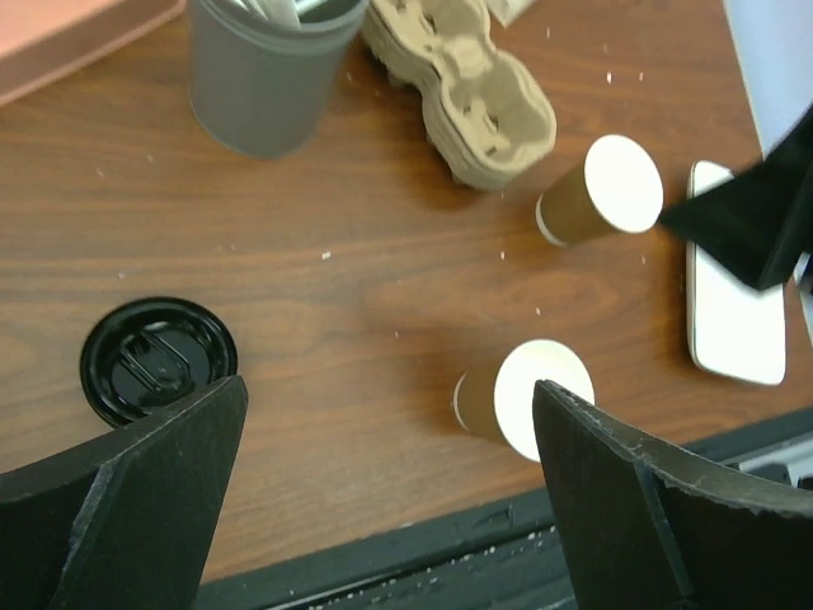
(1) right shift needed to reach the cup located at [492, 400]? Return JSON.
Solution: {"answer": true}
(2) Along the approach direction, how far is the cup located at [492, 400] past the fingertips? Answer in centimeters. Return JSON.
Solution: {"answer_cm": 10.7}
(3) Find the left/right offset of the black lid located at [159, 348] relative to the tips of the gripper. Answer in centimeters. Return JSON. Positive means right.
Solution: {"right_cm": -16.3}
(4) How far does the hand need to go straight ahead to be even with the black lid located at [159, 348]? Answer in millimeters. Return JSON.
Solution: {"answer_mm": 122}
